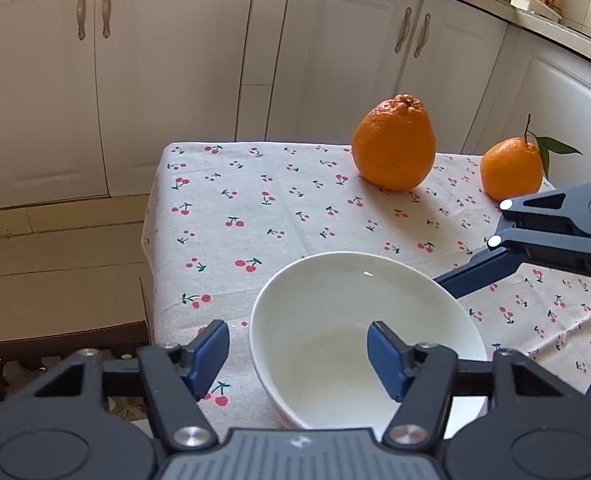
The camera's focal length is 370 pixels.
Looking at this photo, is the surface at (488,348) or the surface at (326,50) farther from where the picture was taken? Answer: surface at (326,50)
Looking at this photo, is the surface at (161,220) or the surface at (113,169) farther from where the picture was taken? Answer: surface at (113,169)
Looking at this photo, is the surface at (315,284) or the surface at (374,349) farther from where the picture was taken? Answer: surface at (315,284)
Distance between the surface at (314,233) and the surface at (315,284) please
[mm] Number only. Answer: 108
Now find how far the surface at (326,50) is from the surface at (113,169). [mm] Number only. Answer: 667
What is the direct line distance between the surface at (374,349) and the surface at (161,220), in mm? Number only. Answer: 208
